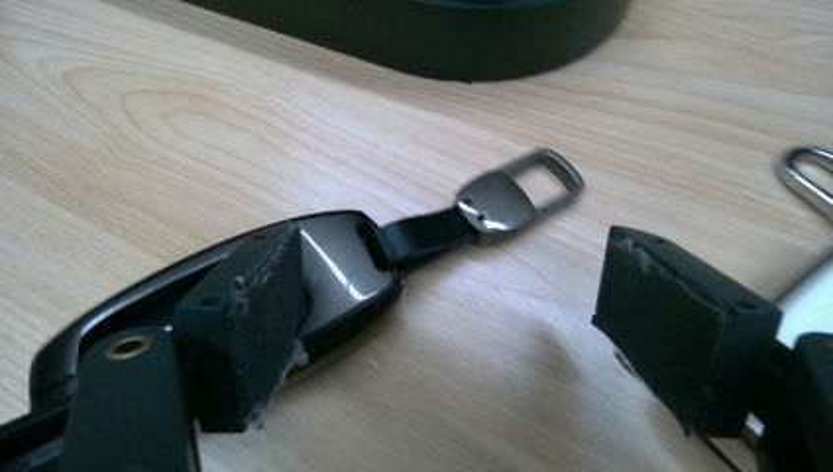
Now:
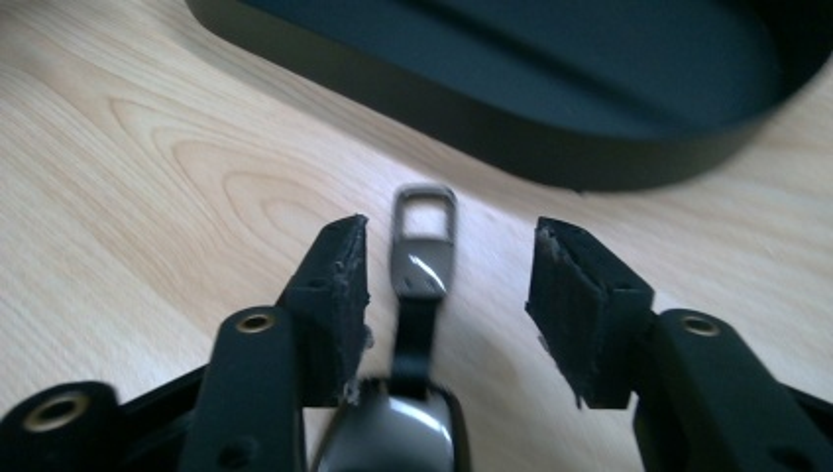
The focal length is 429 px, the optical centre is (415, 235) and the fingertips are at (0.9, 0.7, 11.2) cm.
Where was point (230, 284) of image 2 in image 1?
[132, 186]
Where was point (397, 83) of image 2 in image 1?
out of view
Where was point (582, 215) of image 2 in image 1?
[470, 99]
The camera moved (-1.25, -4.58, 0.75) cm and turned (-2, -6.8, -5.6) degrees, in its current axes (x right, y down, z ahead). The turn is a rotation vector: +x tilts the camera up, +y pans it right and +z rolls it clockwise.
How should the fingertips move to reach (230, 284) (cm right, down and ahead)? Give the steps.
Same point in image 1: (132, 186)
Lens distortion: small
Without the rotation = (132, 186) rotated by (2, 6.8, 5.6) degrees = (205, 151)
Shift in y = 151 - 284 = -133 px
Pixels from centre = 151 - 235 = -84 px
Depth = (focal length * move down - pixels from centre * move ahead) / shift = (429 * (-4.58) - (-84) * 0.75) / (-133) = (-1964.82 - (-63)) / (-133) = -1901.82 / (-133) = 14.3 cm
Right of the camera = (x - centre x) * depth / focal length = (230 - 415) * 14.3 / 429 = -6.2 cm
Down from the camera = (y - centre y) * depth / focal length = (284 - 235) * 14.3 / 429 = 1.6 cm
From the fingertips = (right, down, depth) - fingertips = (-6.2, 1.6, 14.3) - (0.9, 0.7, 11.2) = (-7.1, 0.9, 3.1) cm
Would the fingertips close on that exact spot? no
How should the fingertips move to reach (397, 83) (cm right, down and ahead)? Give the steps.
Same point in image 1: out of view, so can't triangulate
Estimated depth ≈ 14.9 cm
Right of the camera = (x - centre x) * depth / focal length = (397 - 415) * 14.9 / 429 = -0.6 cm
Down from the camera = (y - centre y) * depth / focal length = (83 - 235) * 14.9 / 429 = -5.3 cm
From the fingertips = (right, down, depth) - fingertips = (-0.6, -5.3, 14.9) - (0.9, 0.7, 11.2) = (-1.5, -6.0, 3.7) cm
Would the fingertips close on that exact spot? no
